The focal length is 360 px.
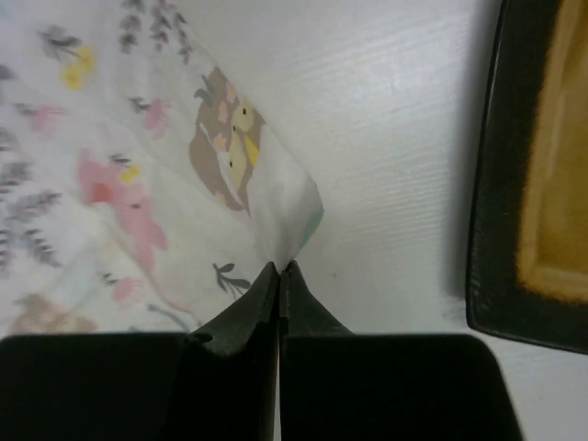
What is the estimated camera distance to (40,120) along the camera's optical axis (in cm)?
21.7

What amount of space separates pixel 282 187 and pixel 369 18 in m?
0.095

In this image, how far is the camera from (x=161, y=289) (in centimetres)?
21.6

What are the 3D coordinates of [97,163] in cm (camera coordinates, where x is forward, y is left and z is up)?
(21.1, 11.6, 3.5)

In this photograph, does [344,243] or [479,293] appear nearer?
[479,293]

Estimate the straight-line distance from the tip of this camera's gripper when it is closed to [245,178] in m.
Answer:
0.064

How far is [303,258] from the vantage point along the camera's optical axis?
0.203 m

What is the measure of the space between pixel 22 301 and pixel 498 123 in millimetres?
293

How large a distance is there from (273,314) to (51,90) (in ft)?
0.683

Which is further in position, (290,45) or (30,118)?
(30,118)

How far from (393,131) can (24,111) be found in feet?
0.716

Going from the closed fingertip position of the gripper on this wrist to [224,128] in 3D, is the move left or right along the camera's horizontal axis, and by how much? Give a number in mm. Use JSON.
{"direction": "left", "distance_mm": 33}

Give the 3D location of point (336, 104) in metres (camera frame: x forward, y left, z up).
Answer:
(0.188, -0.021, 0.062)

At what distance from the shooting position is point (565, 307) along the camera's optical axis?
17.2cm

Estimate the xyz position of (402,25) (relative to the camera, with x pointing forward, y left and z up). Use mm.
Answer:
(177, -53, 98)

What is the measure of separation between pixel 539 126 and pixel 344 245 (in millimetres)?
107

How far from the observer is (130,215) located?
0.693 feet

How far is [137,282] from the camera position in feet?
0.714

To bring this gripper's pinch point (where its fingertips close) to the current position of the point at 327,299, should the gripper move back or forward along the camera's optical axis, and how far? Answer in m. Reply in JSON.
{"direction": "forward", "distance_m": 0.055}

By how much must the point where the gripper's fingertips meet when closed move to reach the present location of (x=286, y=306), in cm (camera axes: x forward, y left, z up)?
(-5.1, -0.3, -0.3)

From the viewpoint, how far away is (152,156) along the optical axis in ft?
0.666

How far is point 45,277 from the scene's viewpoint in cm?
22.7

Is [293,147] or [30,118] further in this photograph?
[30,118]

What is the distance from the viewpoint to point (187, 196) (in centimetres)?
20.2

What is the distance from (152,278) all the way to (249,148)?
0.320 ft
